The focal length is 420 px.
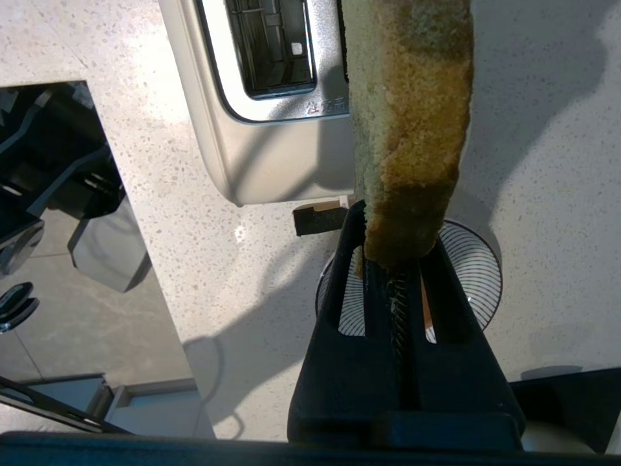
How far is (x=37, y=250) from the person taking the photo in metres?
1.35

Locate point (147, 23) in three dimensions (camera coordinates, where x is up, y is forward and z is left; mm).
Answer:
(140, 292, 109)

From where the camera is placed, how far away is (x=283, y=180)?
0.587 ft

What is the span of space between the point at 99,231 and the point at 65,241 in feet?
1.08

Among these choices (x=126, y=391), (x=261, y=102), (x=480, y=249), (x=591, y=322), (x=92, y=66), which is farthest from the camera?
(x=126, y=391)

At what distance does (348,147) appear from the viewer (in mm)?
168

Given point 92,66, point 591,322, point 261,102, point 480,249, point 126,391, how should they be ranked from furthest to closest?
point 126,391, point 591,322, point 480,249, point 92,66, point 261,102

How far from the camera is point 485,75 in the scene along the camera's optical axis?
1.071ft

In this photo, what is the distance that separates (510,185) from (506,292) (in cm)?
12.6

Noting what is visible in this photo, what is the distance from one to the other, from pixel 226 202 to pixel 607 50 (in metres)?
0.33

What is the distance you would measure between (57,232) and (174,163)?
117.7 cm

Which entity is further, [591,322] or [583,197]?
[591,322]

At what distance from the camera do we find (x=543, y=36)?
0.31 meters

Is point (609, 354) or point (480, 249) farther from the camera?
point (609, 354)

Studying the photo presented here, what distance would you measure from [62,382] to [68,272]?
44.7 cm

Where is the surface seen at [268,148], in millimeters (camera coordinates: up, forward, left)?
(33, 170, 16)

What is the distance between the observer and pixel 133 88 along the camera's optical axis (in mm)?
316

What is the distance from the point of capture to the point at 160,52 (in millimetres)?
302

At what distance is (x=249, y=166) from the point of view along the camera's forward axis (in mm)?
175

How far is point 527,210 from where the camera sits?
387mm

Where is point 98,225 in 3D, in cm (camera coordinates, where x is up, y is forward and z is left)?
(1.7, 109.0, 52.2)

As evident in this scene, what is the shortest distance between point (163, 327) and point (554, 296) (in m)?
1.32
